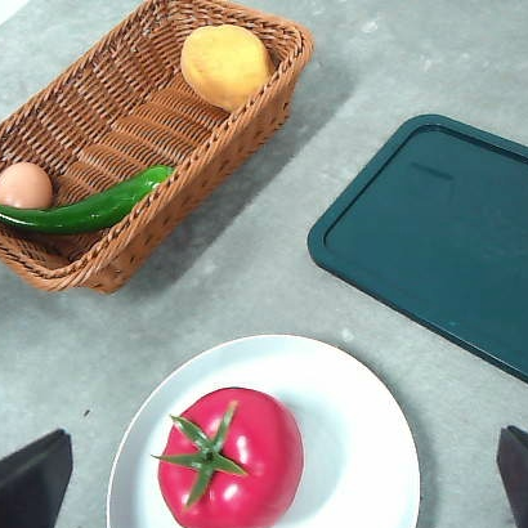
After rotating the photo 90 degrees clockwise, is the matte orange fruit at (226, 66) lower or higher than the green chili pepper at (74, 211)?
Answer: lower
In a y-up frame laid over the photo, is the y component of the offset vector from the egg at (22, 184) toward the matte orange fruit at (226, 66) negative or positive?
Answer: positive
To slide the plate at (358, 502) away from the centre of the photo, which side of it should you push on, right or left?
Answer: left
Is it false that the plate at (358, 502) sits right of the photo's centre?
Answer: no
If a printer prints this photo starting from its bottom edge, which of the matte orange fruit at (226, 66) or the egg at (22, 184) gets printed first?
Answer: the egg
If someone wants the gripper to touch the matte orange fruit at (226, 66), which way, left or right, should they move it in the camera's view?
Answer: left
